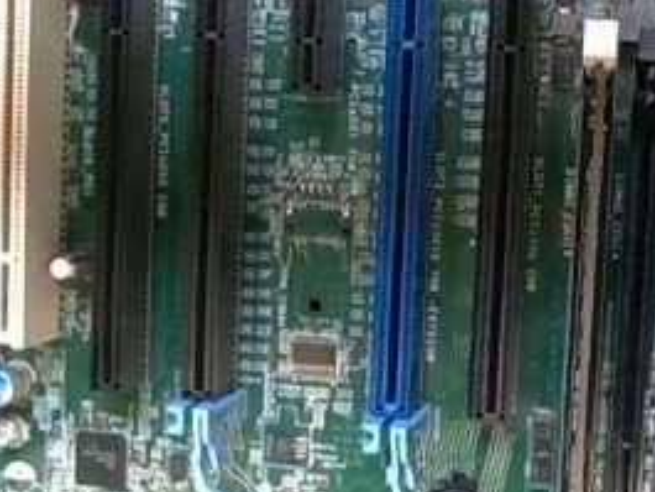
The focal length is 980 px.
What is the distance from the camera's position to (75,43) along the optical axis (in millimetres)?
221

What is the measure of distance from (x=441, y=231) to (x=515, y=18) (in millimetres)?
46

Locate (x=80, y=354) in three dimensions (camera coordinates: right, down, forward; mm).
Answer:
(-54, 24, 228)

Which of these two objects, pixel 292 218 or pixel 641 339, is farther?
pixel 292 218

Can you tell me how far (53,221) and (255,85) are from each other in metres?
0.05

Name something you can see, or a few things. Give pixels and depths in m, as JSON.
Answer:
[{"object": "ram", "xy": [587, 433], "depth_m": 0.197}]

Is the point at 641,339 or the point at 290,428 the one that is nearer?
the point at 641,339

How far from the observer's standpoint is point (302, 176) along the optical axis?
0.696 feet

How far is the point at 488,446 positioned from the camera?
20.5 cm

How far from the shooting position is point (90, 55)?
221 mm

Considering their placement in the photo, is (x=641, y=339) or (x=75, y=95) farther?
(x=75, y=95)

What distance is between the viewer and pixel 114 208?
21.5 centimetres

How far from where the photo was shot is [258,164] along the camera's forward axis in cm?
21.5

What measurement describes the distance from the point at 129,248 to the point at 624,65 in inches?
4.35

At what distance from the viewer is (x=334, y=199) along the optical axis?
0.21 metres

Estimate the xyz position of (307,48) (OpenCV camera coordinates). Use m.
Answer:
(-0.004, -0.040, 0.203)

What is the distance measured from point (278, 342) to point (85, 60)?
7.4cm

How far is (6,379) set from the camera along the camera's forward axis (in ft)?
0.73
